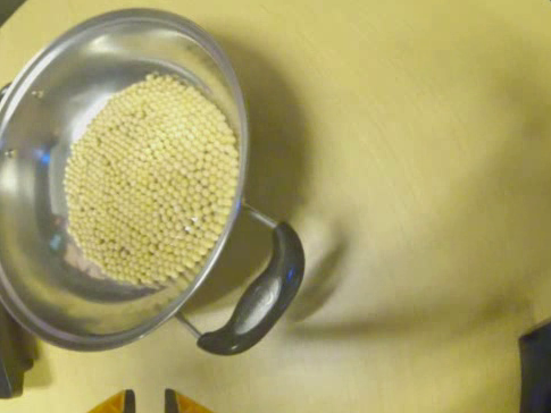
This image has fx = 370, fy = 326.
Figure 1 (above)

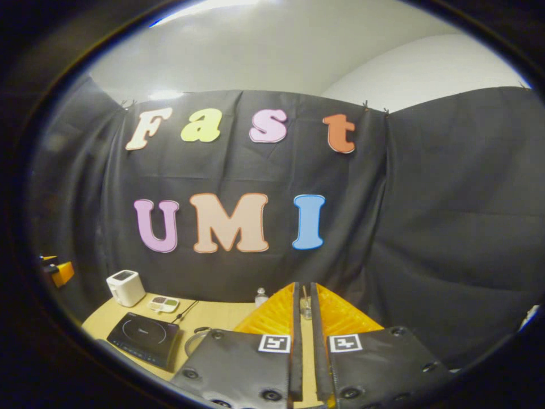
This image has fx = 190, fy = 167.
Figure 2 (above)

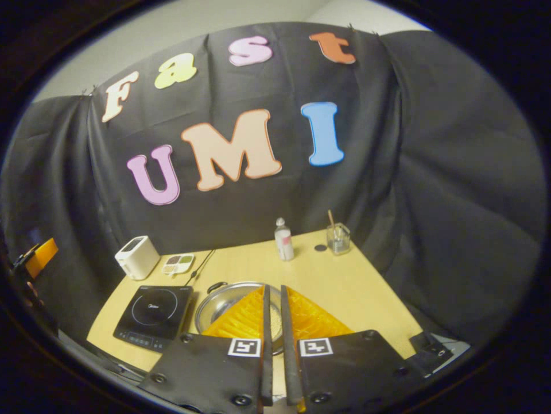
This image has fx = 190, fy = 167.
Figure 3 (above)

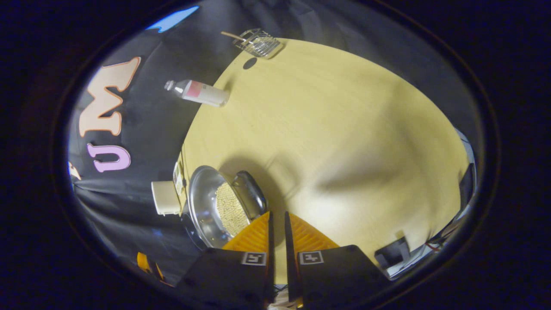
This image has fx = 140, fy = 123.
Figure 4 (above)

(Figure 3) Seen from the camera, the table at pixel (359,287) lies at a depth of 48 cm.
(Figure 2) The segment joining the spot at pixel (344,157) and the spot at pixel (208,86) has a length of 280 cm.
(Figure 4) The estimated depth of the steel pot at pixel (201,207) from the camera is 31 cm.
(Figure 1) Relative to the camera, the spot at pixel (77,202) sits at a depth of 29 cm.
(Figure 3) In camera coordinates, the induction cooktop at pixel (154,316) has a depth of 37 cm.
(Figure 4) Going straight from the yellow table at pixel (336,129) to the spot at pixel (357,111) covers 5 cm.
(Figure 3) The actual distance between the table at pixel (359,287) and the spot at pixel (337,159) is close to 56 cm.
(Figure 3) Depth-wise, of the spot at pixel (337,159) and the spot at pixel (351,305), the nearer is the spot at pixel (351,305).
